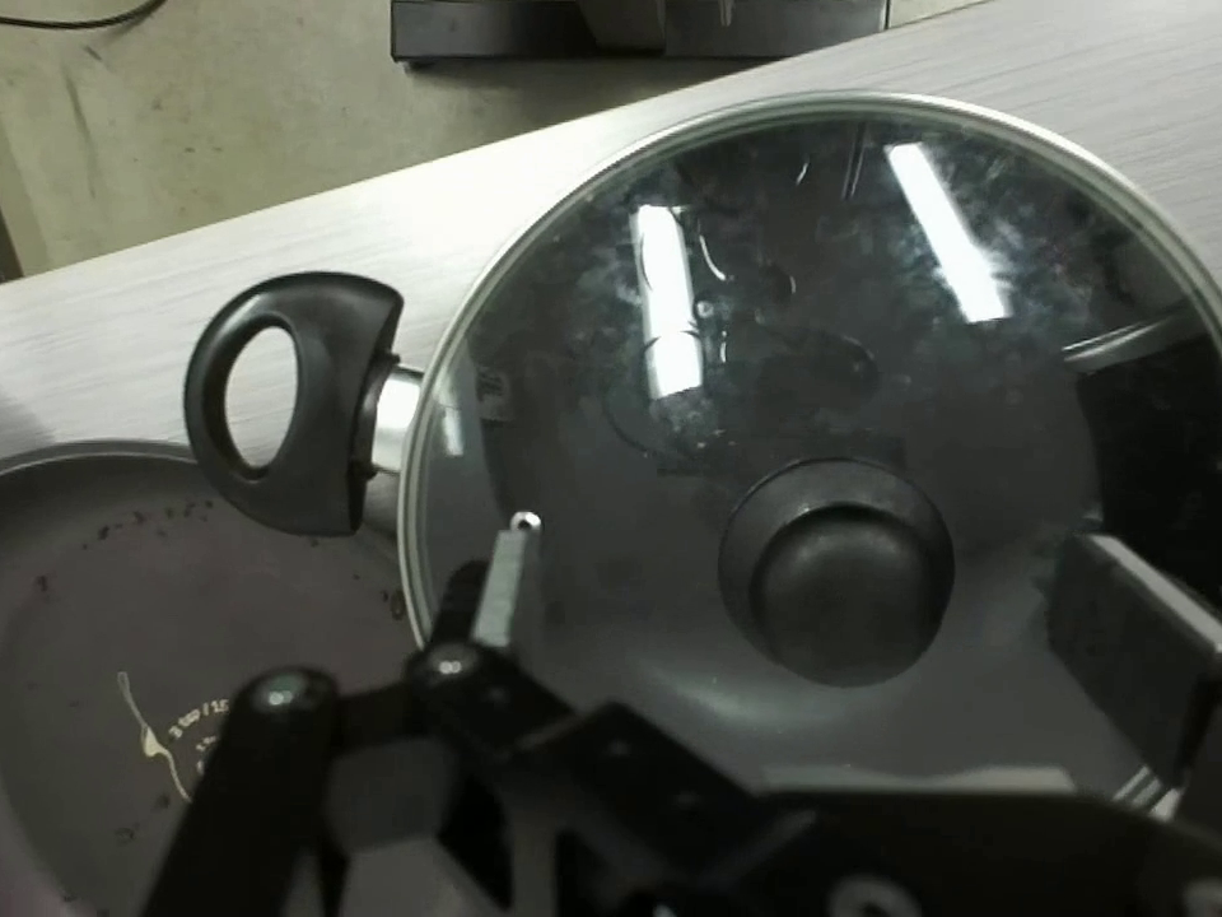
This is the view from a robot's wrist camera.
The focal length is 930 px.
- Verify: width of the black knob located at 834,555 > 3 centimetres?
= Yep
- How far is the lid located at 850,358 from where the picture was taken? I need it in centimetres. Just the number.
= 24.6
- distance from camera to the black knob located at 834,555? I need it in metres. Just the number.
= 0.223
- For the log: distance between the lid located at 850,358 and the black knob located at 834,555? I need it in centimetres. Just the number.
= 5.6
